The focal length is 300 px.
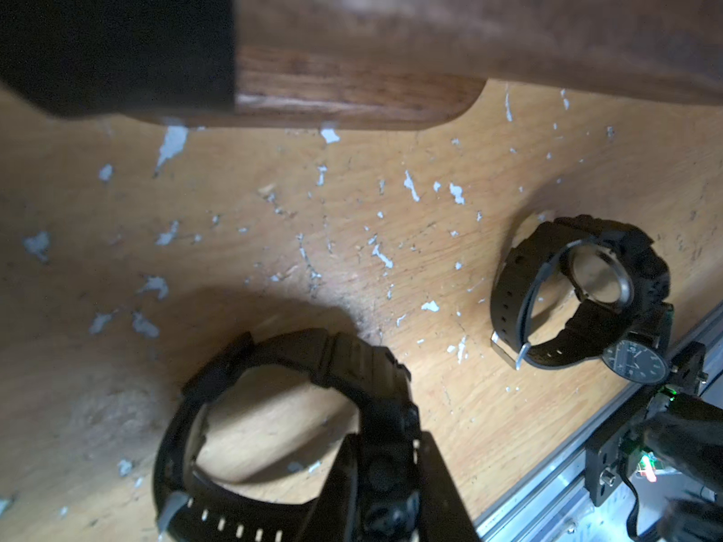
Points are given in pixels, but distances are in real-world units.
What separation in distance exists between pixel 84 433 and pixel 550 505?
11.80 inches

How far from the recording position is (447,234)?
0.449 feet

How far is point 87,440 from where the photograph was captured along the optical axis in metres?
0.096

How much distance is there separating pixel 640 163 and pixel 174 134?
0.864ft

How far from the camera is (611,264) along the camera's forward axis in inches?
5.43

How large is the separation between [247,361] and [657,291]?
6.93 inches

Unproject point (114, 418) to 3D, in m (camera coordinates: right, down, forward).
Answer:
(-0.075, 0.042, 0.098)

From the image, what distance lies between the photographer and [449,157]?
12.8 centimetres

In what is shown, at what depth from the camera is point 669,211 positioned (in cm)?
22.3

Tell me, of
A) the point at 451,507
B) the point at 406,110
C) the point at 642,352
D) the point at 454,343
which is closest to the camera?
the point at 451,507

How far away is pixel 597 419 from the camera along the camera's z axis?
0.792 ft

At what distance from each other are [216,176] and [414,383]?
0.117 m

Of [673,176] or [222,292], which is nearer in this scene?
[222,292]

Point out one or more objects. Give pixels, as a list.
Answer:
- chunky black buckled watch (349,357)

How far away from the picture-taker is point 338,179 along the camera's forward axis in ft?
0.362

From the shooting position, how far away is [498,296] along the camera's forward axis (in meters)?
0.151

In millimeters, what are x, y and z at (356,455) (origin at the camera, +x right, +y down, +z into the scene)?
(-1, 46, 81)

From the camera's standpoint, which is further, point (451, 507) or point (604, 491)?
point (604, 491)
